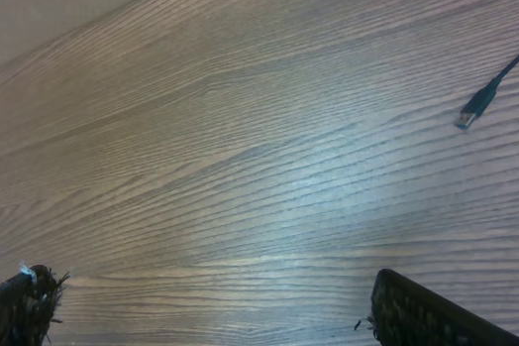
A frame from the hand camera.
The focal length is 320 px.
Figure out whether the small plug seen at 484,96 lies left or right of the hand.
The answer is right.
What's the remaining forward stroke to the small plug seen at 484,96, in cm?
21.5 centimeters in the pointing direction.
